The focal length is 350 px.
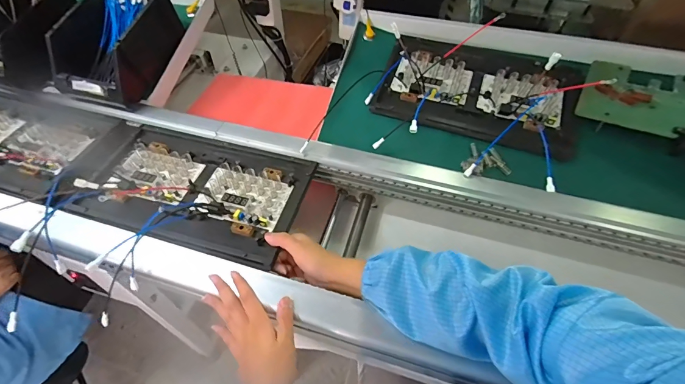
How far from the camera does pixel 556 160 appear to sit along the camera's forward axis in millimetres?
594

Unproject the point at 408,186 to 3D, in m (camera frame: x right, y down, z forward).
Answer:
(0.107, -0.009, 0.572)

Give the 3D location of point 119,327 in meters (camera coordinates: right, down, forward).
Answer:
(-0.731, 0.443, 1.148)

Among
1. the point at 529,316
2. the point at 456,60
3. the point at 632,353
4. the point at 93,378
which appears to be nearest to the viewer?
the point at 632,353

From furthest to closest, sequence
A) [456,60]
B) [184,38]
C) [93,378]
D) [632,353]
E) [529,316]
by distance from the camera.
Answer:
[93,378] → [184,38] → [456,60] → [529,316] → [632,353]

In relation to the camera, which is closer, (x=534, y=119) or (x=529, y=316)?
(x=529, y=316)

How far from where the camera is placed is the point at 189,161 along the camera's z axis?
579 mm

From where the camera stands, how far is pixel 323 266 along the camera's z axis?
0.470m

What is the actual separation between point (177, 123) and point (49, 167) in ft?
0.700

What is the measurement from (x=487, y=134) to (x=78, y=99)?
29.56 inches

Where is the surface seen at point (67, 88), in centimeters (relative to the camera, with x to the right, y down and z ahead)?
(-51.7, -19.5, 64.5)

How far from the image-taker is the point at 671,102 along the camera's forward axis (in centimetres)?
56.2

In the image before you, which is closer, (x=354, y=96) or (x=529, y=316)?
(x=529, y=316)

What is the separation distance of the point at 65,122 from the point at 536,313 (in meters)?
0.793

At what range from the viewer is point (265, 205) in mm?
534

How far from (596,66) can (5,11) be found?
1.146m

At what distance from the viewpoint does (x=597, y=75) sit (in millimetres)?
642

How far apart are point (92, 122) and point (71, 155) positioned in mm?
76

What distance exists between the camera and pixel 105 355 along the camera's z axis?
3.630 ft

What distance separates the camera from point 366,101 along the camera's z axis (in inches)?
25.27

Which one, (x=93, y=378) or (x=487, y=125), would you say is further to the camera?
(x=93, y=378)

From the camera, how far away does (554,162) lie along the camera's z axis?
1.963ft

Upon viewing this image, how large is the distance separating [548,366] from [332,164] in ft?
1.278
